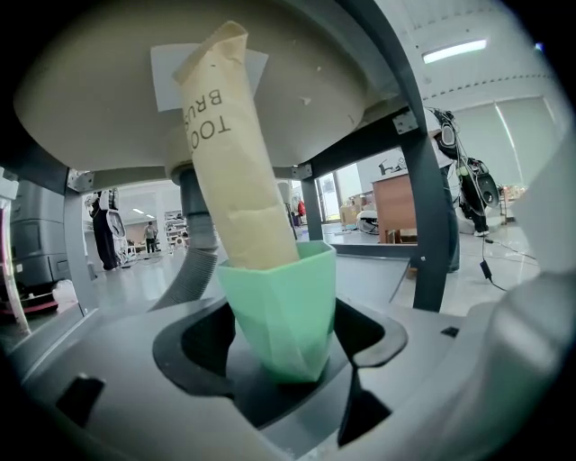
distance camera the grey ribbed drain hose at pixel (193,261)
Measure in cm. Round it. The depth is 11 cm.
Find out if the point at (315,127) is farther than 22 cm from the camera no
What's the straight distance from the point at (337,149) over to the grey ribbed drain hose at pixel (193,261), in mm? Roughly 411 mm.
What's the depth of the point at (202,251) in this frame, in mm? It's about 120 mm away.
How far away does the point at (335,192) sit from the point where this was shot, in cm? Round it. Looks like 450 cm.
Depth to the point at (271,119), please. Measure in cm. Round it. Somewhere near 12 cm.
